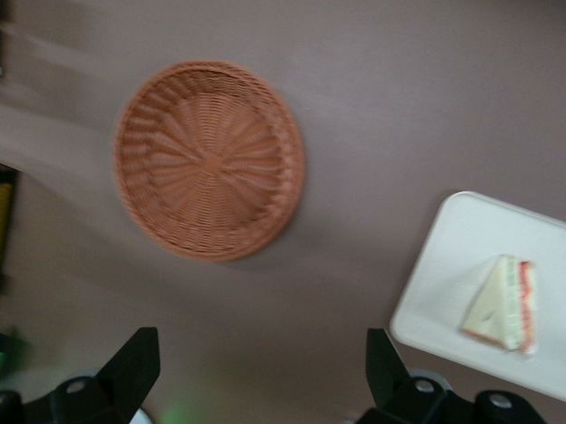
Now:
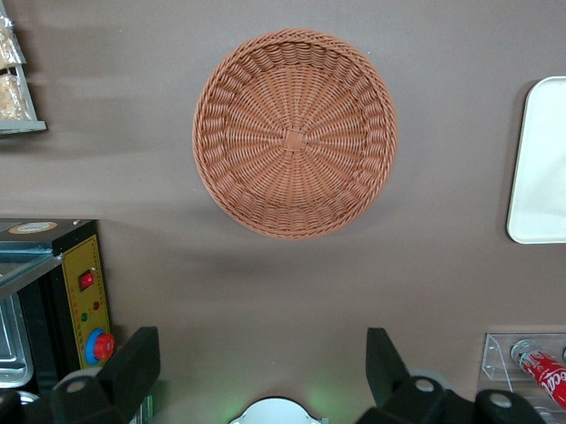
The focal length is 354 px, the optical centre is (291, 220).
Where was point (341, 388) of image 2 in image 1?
[191, 417]
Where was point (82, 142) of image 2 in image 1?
[29, 97]
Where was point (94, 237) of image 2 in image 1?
[7, 185]
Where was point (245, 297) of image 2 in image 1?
[128, 292]
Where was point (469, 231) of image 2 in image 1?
[356, 311]
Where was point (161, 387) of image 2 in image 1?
[25, 349]
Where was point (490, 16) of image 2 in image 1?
[427, 116]
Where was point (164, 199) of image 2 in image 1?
[84, 175]
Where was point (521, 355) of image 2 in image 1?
out of view
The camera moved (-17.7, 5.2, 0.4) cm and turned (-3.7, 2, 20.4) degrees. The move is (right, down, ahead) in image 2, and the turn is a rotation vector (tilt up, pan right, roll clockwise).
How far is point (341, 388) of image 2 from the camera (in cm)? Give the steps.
Match in image 1: (191, 417)
Lens distortion: small
Corrected for the turn = (191, 417) rotated by (3.7, -2, -20.4) degrees = (251, 413)
Disparity in x = 251 - 341 = -90 px
Pixels from centre = 251 - 291 = -40 px
Depth = (focal length * move right - pixels from centre * move ahead) / disparity = (354 * (-17.7) - (-40) * 0.4) / (-90) = (-6265.8 - (-16)) / (-90) = -6249.8 / (-90) = 69.4 cm
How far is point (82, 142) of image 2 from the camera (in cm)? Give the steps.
Match in image 1: (29, 97)
Lens distortion: small
Corrected for the turn = (29, 97) rotated by (3.7, -2, -20.4) degrees = (-27, 174)
Disparity in x = -27 - 82 = -109 px
Pixels from centre = -27 - 291 = -318 px
Depth = (focal length * move right - pixels from centre * move ahead) / disparity = (354 * (-17.7) - (-318) * 0.4) / (-109) = (-6265.8 - (-127.2)) / (-109) = -6138.6 / (-109) = 56.3 cm
